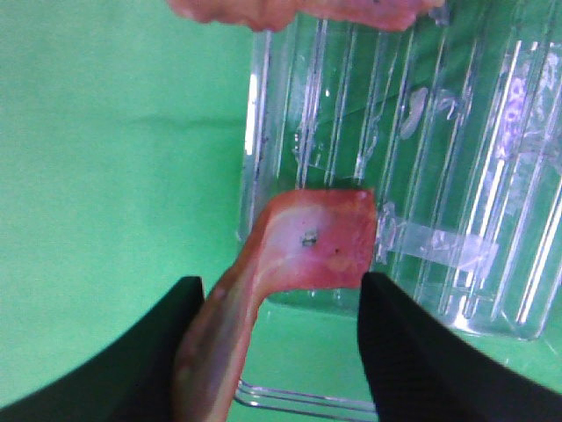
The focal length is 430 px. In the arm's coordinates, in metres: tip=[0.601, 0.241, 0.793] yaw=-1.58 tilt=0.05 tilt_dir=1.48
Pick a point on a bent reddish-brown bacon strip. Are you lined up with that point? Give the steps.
Bent reddish-brown bacon strip: at (307, 247)
Going straight down, the gripper lands at: (283, 229)
Offset right in the picture ≈ 0.010 m
Offset up in the picture ≈ -0.010 m
Picture right, in the arm's axes = (cos(yaw), sin(yaw)) = (cos(-1.58), sin(-1.58)) = (-0.009, -1.000)
Picture up, in the arm's axes = (-sin(yaw), cos(yaw)) = (1.000, -0.009)
Move = offset right × picture right + offset up × picture up = 0.010 × (-0.009, -1.000) + (-0.010) × (1.000, -0.009) = (-0.010, -0.010) m
Goal = tip + move = (0.601, 0.241) + (-0.010, -0.010) = (0.591, 0.231) m
Distance to move = √((-0.010)² + (-0.010)²) = 0.014 m
Lined up (within 0.02 m)? 0.014 < 0.02, so yes
